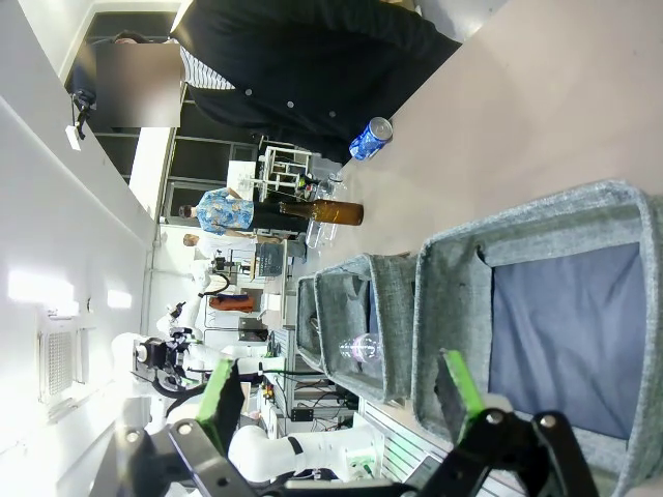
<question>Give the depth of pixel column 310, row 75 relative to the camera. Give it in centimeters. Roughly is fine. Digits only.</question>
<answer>77</answer>
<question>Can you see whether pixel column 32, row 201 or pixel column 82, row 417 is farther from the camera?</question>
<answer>pixel column 82, row 417</answer>
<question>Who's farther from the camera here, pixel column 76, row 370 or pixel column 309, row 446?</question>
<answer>pixel column 76, row 370</answer>
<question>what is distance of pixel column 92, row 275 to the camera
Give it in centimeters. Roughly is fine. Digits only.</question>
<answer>330</answer>
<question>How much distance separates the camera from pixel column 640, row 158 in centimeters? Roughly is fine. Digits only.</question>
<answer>23</answer>
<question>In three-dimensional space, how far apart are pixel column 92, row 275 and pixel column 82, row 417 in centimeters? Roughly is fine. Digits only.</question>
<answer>145</answer>
